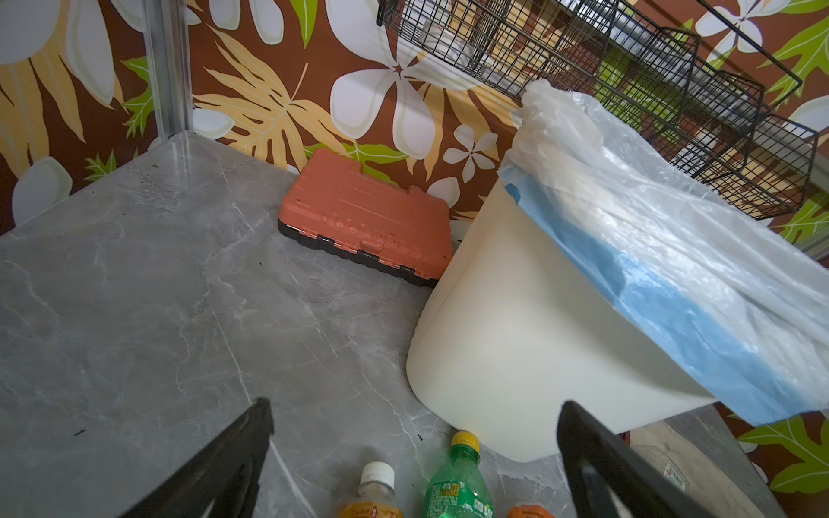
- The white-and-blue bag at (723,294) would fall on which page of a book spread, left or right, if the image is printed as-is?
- right
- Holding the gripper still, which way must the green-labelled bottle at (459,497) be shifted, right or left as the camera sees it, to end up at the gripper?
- left
